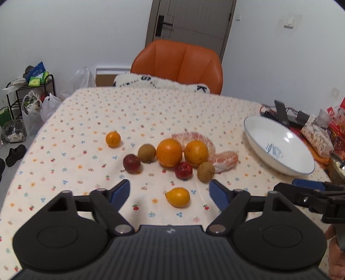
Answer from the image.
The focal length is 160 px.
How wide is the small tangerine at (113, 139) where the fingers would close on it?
0.026 m
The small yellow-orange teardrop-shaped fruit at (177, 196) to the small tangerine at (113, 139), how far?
0.138 m
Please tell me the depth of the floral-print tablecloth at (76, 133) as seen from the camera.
0.264 m
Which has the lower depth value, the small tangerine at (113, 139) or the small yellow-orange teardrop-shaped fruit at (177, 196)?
The small yellow-orange teardrop-shaped fruit
